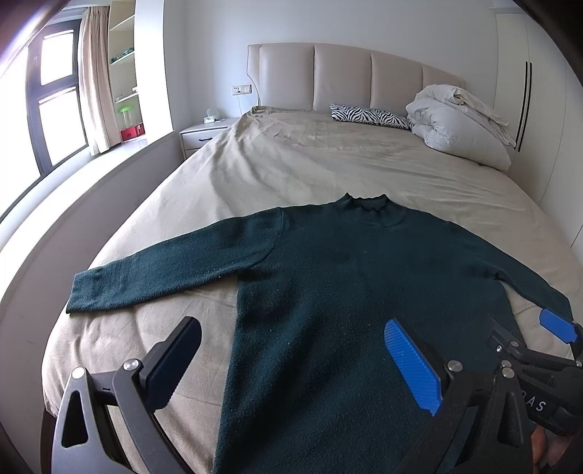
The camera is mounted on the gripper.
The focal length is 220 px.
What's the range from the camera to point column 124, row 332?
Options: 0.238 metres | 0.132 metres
0.238 metres

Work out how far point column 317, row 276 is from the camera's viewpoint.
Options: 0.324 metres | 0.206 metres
0.324 metres

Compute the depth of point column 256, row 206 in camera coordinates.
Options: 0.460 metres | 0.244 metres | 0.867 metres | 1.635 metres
0.460 metres

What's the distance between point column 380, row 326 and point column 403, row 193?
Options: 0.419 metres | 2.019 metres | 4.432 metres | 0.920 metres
0.419 metres

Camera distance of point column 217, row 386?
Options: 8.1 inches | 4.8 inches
8.1 inches

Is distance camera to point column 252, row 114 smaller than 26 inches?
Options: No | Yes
No

